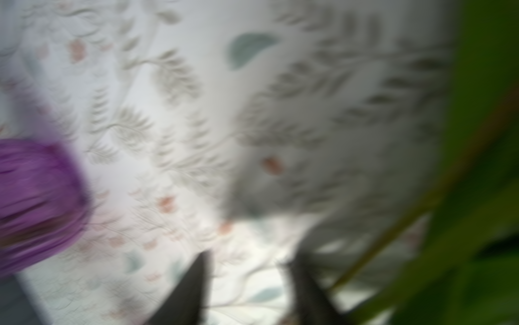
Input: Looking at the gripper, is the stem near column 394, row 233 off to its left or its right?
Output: Right
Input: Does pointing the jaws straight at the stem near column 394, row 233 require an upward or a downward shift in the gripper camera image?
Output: Up
